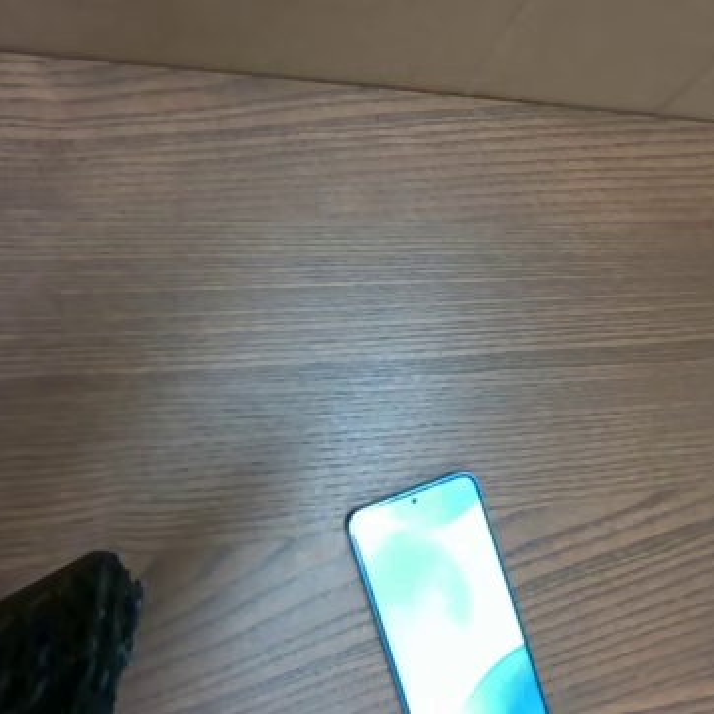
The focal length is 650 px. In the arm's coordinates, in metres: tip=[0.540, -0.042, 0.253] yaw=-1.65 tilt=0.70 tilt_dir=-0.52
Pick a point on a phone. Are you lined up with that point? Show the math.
Phone: pixel (423, 538)
Going straight down, the gripper lands at: (271, 500)
Gap right in the image: about 0.080 m
Gap up in the image: about -0.020 m
Image right, in the arm's axes = (cos(yaw), sin(yaw)) = (cos(-1.65), sin(-1.65)) = (-0.079, -0.997)
Image up, in the arm's axes = (-sin(yaw), cos(yaw)) = (0.997, -0.079)
Move = gap right * image right + gap up * image up = 0.080 * (-0.079, -0.997) + (-0.020) * (0.997, -0.079) = (-0.026, -0.078) m
New position = tip + move = (0.540, -0.042) + (-0.026, -0.078) = (0.514, -0.120) m
Length of the move = sqrt((-0.026)^2 + (-0.078)^2) = 0.082 m
Lined up (within 0.02 m)? 0.082 >= 0.02, so no
